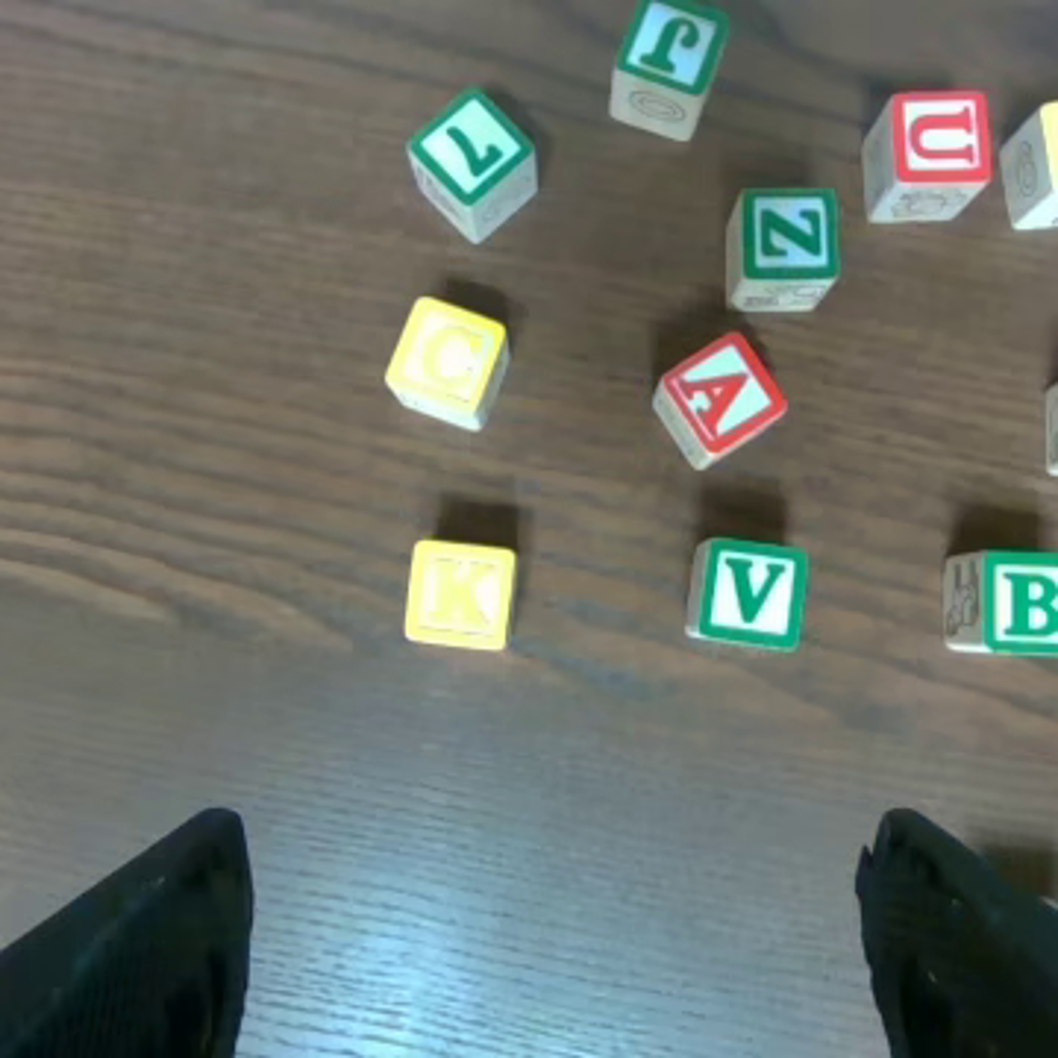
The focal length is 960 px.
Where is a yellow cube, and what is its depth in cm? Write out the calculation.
Pixel: (445, 371)
Edge pixels: (397, 344), (502, 382)
Span in pixels = √((502 - 397)² + (382 - 344)²) = 112 px
Actual span ≈ 3.4 cm
Depth = focal length · actual span / span in pixels = 960 · 3.4 / 112 = 29.1 cm
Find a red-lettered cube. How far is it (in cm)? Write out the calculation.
Pixel: (721, 401)
Edge pixels: (671, 431), (764, 369)
Span in pixels = √((764 - 671)² + (431 - 369)²) = 112 px
Actual span ≈ 3.3 cm
Depth = focal length · actual span / span in pixels = 960 · 3.3 / 112 = 28.3 cm
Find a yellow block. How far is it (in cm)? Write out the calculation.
Pixel: (459, 606)
Edge pixels: (454, 644), (465, 544)
Span in pixels = √((465 - 454)² + (644 - 544)²) = 101 px
Actual span ≈ 3.0 cm
Depth = focal length · actual span / span in pixels = 960 · 3.0 / 101 = 28.5 cm
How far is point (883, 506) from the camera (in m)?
0.316
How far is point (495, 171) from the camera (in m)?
0.297
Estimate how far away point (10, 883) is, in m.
0.308
